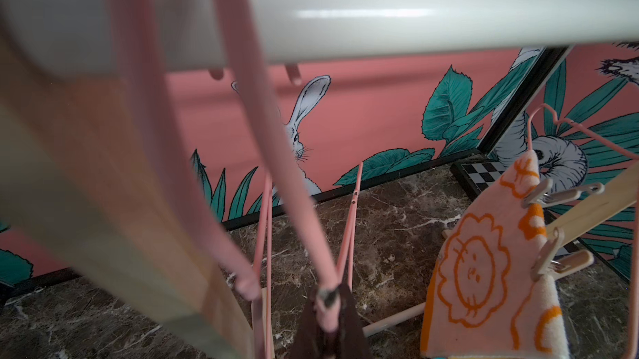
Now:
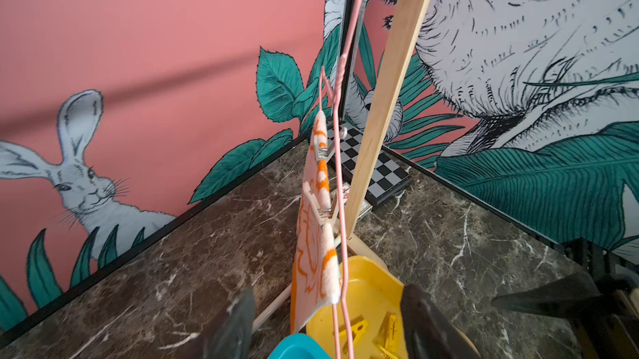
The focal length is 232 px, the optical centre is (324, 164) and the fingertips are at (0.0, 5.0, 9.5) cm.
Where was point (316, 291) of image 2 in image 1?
[512, 338]
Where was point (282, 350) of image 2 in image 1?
out of view
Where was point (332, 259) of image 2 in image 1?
[558, 316]
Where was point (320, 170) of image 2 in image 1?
[534, 214]
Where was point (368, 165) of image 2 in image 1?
[582, 227]
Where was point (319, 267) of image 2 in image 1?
[528, 317]
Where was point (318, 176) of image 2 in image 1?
[531, 220]
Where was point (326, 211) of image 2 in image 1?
[550, 262]
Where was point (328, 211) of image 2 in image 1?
[551, 262]
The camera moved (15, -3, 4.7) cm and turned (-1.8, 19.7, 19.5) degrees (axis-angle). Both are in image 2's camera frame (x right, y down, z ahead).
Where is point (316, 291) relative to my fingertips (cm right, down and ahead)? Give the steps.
Same point in image 1: (512, 338)
Lens distortion: small
Without the rotation = (512, 338) rotated by (1.8, -19.7, -19.5) degrees = (438, 249)
Shift in x = 438 - 316 = 122 px
Pixels from centre = 438 - 324 = 114 px
Depth = (focal length × move right - pixels from centre × move ahead) / shift = (232 × 15 - 114 × 4.7) / 122 = (3480 - 535.8) / 122 = 2944.2 / 122 = 24.1 cm
Right of the camera ≈ -0.8 cm
Down from the camera ≈ 12.4 cm
From the fingertips = (right, down, depth) - fingertips = (-0.8, 12.4, 24.1) - (0.0, 5.0, 9.5) = (-0.8, 7.4, 14.6) cm
Is that point where the fingertips would close? no
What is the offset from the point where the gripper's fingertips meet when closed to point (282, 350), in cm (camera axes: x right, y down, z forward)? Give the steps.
Same point in image 1: out of view, so can't triangulate
Depth ≈ 28.2 cm
Right of the camera ≈ -5.0 cm
Down from the camera ≈ 21.4 cm
From the fingertips = (right, down, depth) - fingertips = (-5.0, 21.4, 28.2) - (0.0, 5.0, 9.5) = (-5.0, 16.4, 18.7) cm
Is that point where the fingertips would close? no
